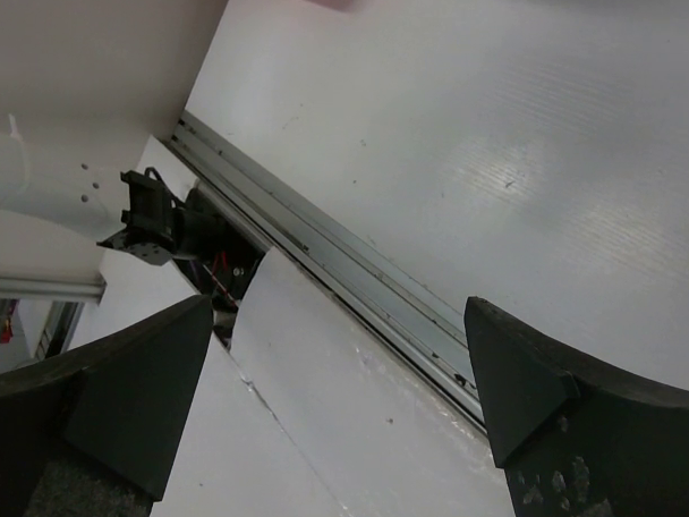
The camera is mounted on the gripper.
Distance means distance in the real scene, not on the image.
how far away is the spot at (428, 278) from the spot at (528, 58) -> 19.5 cm
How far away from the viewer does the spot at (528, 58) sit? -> It's 34.6 cm away.
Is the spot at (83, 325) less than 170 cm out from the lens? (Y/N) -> Y.
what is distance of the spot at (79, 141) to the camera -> The camera is 69.6 cm from the spot at (79, 141).
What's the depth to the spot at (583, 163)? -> Close to 31.0 cm.
